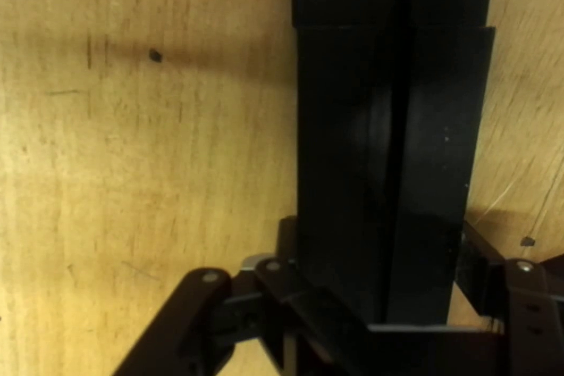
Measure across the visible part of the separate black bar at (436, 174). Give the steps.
Actual size ≈ 2.6 cm
Endpoints: (401, 171), (470, 178)
Size in pixels = √((470 − 401)² + (178 − 171)²) = 69 px
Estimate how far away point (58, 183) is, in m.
0.159
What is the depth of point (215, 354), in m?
0.111
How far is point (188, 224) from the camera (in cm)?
16.6
